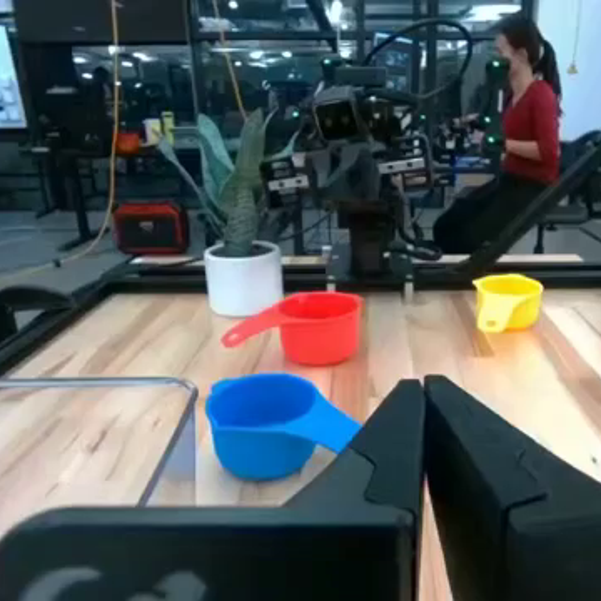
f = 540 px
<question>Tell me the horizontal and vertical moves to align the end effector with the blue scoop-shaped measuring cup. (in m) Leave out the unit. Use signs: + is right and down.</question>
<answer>-0.071, 0.153</answer>
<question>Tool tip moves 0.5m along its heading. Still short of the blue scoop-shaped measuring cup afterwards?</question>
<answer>no</answer>
